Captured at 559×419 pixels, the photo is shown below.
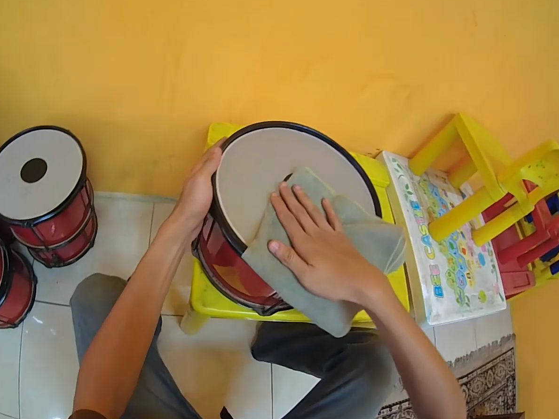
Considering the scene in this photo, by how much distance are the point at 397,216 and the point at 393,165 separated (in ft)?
0.523

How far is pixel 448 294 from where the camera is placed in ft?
2.069

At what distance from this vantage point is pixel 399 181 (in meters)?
0.771

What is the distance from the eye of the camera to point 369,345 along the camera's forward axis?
1.497 ft

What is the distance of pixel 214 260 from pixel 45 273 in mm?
637

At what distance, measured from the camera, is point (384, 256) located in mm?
374

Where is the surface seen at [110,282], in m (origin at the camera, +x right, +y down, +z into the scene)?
(-0.224, 0.096, 0.330)

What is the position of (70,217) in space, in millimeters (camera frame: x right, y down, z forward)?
(-532, 9, 602)

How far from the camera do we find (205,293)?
18.13 inches

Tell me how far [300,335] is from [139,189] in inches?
26.82

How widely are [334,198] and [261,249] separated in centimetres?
14.6

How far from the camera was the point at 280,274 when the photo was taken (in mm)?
323

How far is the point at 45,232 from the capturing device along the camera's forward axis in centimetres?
55.5

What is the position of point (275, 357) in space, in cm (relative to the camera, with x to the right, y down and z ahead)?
(0.0, 38.0, 68.1)

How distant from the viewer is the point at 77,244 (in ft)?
2.304

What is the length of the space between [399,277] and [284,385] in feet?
1.575

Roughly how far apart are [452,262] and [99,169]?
107.9 cm

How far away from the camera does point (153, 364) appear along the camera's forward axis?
0.332 meters
